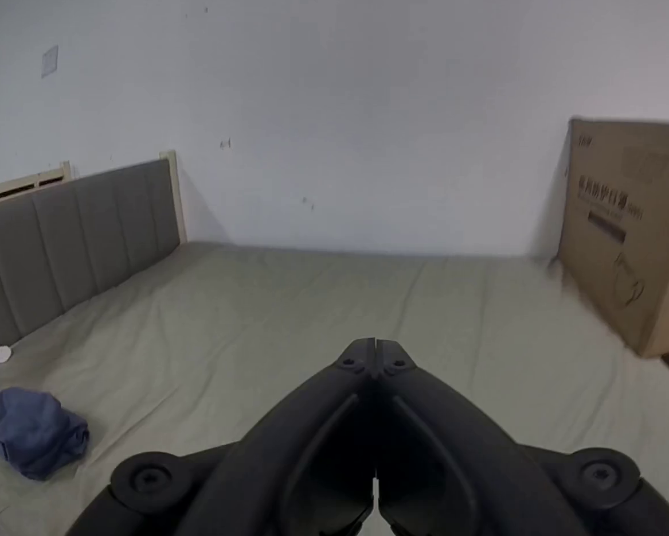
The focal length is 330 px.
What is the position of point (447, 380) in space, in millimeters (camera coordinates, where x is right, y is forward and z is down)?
(203, 568, 215)

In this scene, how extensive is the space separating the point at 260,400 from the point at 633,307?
813mm

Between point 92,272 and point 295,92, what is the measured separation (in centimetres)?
91.8

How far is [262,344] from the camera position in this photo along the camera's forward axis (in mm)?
706

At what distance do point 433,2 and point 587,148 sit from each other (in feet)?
2.267

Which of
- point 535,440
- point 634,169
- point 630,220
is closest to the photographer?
point 535,440

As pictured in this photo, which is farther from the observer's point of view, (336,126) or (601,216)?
(336,126)

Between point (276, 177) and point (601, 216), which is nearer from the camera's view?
point (601, 216)

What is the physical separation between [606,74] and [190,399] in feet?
4.854

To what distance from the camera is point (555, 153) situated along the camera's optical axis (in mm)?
877

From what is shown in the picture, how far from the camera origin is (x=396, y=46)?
2.845 feet

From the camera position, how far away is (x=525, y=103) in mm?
837

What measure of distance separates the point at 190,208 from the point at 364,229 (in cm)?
75.7

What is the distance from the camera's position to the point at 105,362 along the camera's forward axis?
0.611 m

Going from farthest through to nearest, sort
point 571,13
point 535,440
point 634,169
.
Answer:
point 571,13 → point 634,169 → point 535,440

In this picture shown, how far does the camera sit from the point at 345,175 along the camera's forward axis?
1.096 m

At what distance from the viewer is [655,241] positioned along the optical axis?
1.494 feet

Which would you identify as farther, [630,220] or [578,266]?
[578,266]

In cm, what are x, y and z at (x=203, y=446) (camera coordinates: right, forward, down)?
(-21.1, 45.5, 28.9)

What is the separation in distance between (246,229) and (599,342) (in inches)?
48.67

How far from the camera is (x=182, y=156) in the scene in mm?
1233

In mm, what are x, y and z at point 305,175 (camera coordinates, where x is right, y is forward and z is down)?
(-109, 1132, -327)

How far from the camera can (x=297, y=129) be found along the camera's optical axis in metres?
1.069
